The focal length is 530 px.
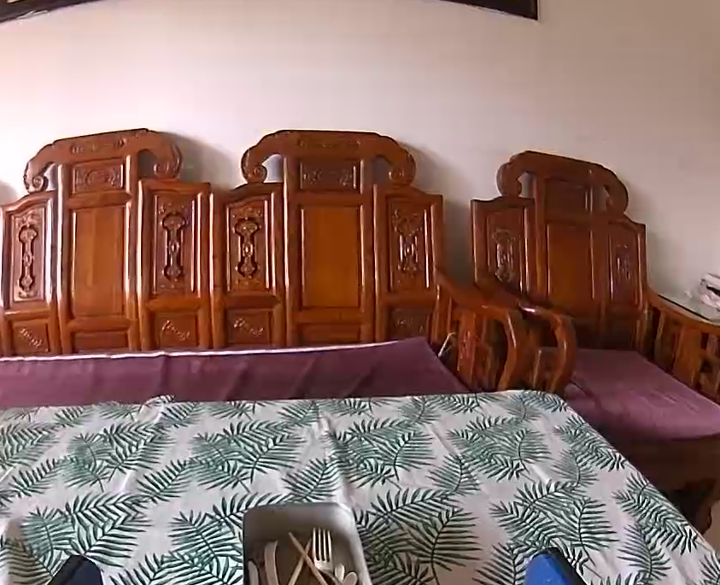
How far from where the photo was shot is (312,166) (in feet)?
5.118

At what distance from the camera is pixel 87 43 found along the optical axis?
4.566 ft

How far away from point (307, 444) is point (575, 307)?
1247 mm

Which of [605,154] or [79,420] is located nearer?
[79,420]

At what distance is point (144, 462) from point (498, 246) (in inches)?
51.13

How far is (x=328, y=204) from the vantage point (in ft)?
5.158

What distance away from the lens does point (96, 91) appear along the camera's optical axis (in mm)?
1432

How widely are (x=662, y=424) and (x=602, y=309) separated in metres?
0.628

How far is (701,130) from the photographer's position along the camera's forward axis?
5.845ft

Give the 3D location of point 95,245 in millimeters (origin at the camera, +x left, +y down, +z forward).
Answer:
(790, -174, 1455)

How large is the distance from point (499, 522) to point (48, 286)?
56.66 inches

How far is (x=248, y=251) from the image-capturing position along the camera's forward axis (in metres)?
1.534

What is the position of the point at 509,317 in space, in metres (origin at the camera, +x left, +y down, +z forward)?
(-0.320, 0.044, 1.099)

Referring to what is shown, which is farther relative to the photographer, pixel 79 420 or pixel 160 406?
pixel 160 406

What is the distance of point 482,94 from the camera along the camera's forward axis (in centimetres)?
163.2

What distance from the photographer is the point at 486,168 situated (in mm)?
1682

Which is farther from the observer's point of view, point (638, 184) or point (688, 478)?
point (638, 184)
